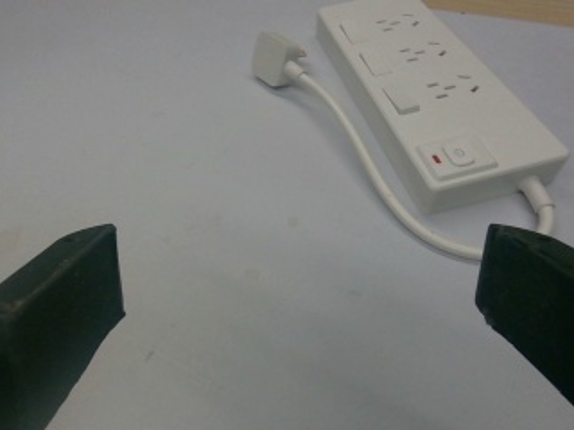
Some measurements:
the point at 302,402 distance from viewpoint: 0.184 meters
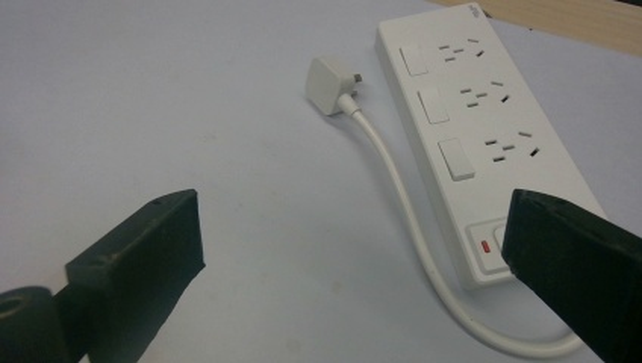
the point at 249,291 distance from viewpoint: 0.212 meters
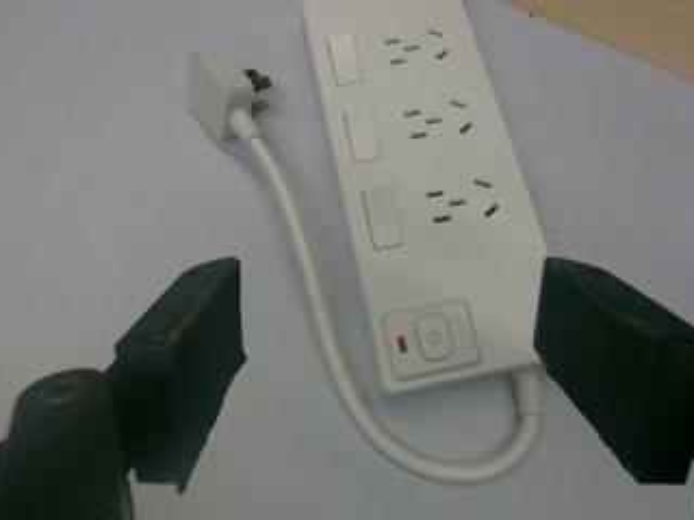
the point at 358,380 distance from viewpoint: 0.217 meters
